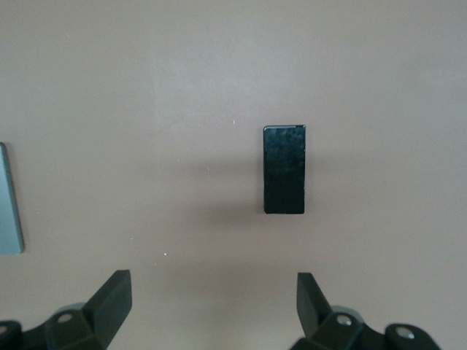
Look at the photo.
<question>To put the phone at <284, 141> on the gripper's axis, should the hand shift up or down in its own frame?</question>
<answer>up</answer>
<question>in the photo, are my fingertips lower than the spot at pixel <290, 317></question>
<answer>no</answer>
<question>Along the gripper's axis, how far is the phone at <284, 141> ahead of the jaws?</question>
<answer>about 12.9 in</answer>
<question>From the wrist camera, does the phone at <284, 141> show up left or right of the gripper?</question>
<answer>right</answer>
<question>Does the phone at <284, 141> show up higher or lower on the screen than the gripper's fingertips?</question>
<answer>higher</answer>
